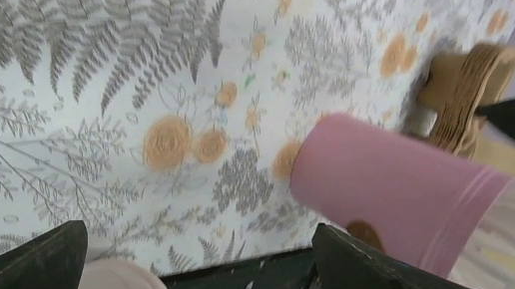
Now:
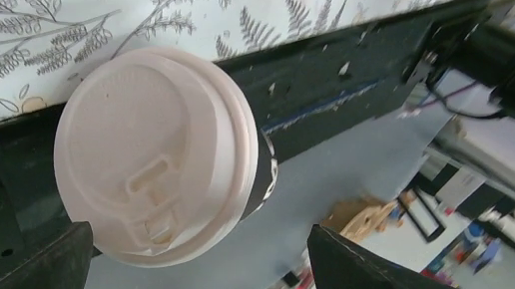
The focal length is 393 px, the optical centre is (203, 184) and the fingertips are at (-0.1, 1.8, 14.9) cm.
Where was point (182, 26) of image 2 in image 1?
[128, 256]
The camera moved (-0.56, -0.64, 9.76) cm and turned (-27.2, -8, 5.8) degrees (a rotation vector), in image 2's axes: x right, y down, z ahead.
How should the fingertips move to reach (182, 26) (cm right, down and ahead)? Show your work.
Match in image 1: (128, 256)
Lens distortion: small
Without the rotation = (128, 256) rotated by (27.2, 8, -5.8) degrees = (182, 70)
Parallax in y = 70 - 26 = 44 px
Pixels from centre = 70 - 184 = -114 px
Depth = (focal length * move down - pixels from centre * move ahead) / parallax = (393 * (-0.64) - (-114) * 9.76) / 44 = (-251.52 - (-1112.64)) / 44 = 861.12 / 44 = 19.6 cm
Right of the camera = (x - centre x) * depth / focal length = (182 - 203) * 19.6 / 393 = -1.0 cm
Down from the camera = (y - centre y) * depth / focal length = (26 - 184) * 19.6 / 393 = -7.9 cm
Offset = (right, down, depth) - fingertips = (-1.0, -7.9, 19.6) - (-0.1, 1.8, 14.9) = (-0.9, -9.7, 4.7) cm
If I closed now, would that point be between the fingertips? no
